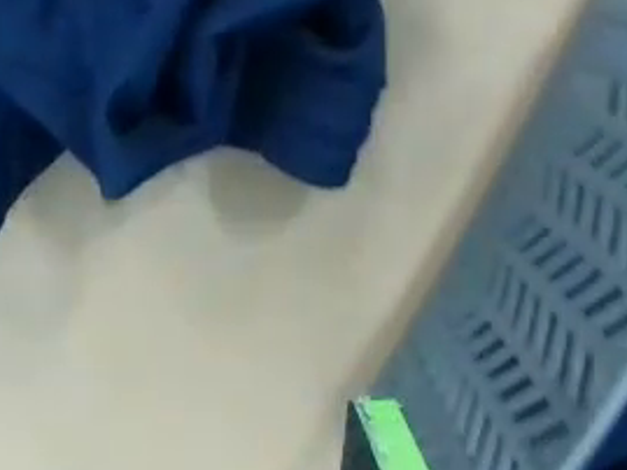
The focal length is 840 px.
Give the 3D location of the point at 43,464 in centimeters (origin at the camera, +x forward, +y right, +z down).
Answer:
(31.6, -10.5, 9.2)

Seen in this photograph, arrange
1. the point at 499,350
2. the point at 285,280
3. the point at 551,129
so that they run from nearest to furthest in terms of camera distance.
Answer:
the point at 499,350
the point at 551,129
the point at 285,280

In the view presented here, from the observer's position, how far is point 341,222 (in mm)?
303

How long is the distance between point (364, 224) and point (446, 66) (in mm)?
63

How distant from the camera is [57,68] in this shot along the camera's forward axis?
22.4 centimetres

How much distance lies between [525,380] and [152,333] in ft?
0.456

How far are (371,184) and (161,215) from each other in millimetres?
74

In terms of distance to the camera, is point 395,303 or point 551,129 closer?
point 551,129

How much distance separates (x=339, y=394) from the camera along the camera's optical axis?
1.070 feet

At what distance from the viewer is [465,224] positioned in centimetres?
31.2

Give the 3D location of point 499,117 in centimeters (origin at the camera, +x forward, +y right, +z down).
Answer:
(30.0, 6.8, -4.2)

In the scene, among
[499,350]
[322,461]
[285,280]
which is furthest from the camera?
[322,461]

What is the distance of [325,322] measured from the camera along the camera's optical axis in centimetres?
31.5

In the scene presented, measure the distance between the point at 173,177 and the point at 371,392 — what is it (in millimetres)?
113

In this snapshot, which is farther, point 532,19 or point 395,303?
point 395,303

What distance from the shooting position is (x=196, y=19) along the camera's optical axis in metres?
0.211

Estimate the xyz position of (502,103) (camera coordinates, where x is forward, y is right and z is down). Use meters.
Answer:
(0.299, 0.069, -0.046)

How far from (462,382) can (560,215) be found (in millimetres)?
60

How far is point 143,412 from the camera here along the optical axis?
31.5 cm

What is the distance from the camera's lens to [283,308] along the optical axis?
0.310 meters

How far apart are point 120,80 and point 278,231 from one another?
104 millimetres

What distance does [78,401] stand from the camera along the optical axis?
30.9 centimetres

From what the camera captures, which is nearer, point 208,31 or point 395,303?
point 208,31
